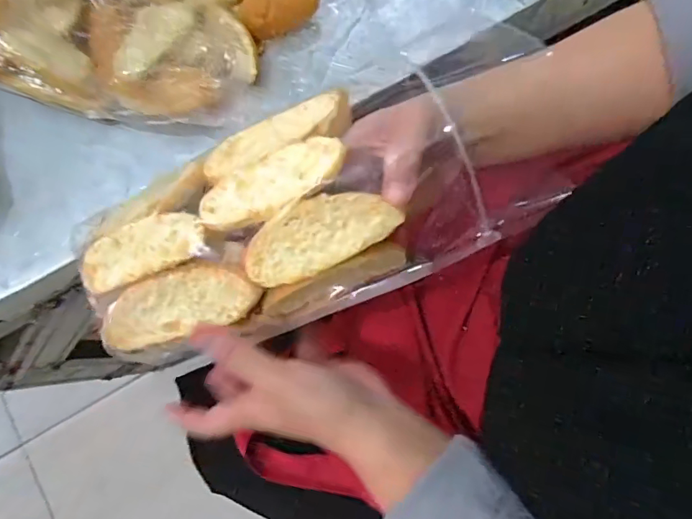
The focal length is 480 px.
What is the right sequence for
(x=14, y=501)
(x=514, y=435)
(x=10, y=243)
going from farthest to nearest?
1. (x=14, y=501)
2. (x=10, y=243)
3. (x=514, y=435)

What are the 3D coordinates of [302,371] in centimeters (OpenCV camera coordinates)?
(-2.4, 6.1, 26.4)

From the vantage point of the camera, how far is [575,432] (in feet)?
0.874

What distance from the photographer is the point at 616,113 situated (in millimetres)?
300

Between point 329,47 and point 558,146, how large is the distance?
0.198 m

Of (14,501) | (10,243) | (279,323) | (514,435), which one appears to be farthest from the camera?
(14,501)

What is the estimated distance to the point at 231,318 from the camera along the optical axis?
0.282 metres

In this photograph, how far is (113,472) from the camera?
3.519ft

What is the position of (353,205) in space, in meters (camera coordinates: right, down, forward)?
(0.004, -0.029, 0.264)

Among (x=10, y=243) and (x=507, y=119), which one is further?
(x=10, y=243)

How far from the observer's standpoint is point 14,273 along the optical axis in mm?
375

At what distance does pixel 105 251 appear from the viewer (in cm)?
28.7

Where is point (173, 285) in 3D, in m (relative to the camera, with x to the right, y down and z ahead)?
(-0.101, 0.015, 0.281)

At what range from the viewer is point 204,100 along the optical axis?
380mm

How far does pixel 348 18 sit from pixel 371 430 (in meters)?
0.325

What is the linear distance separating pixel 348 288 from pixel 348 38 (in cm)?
22.2

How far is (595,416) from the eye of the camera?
26.8 cm

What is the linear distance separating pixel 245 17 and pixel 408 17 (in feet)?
0.443

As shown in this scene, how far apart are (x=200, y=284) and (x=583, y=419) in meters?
0.230

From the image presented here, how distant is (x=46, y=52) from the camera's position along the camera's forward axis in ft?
1.187

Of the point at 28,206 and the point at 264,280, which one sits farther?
the point at 28,206

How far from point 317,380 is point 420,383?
0.137 metres

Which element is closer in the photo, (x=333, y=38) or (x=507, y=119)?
(x=507, y=119)
